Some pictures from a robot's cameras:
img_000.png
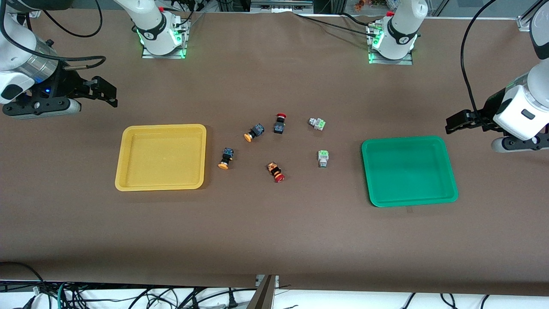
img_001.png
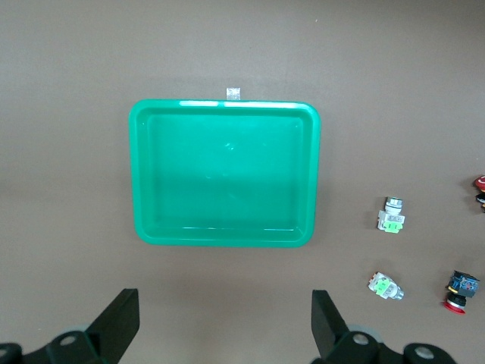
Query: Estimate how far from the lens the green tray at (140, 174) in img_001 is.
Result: 52.7 centimetres
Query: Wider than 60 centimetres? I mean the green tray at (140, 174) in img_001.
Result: No
